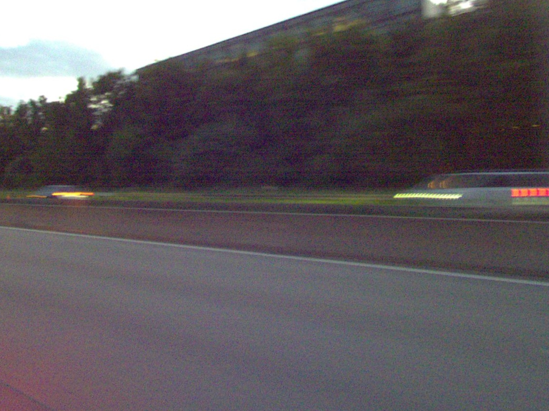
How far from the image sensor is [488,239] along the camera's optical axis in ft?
29.0

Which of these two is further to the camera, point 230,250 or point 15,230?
point 15,230

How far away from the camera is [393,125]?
37.0m

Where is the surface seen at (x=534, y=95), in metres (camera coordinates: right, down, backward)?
(17.02, -7.16, -34.20)

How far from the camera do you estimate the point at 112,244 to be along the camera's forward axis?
12286 millimetres

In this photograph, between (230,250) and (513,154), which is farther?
(513,154)

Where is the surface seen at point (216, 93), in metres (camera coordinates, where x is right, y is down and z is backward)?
(-6.78, -12.75, -55.61)

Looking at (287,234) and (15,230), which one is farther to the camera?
(15,230)

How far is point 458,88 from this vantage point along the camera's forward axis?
3689 centimetres

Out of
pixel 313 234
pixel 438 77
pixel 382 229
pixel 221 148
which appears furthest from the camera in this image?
pixel 221 148

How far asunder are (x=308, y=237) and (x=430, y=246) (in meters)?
2.54

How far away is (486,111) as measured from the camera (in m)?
37.2

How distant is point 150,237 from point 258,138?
3347cm

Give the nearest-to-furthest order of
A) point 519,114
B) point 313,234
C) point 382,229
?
point 382,229, point 313,234, point 519,114

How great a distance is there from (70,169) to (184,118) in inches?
648

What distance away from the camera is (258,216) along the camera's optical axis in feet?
37.7

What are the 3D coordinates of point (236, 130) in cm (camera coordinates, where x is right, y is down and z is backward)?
(-384, -725, -4702)

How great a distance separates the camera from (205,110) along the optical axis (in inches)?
2098

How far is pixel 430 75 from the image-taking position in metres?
38.6

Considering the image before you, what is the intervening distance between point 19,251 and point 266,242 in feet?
19.4

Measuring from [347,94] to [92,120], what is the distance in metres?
32.7

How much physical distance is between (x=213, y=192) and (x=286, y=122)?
877cm

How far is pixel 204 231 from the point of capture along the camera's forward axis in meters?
12.4
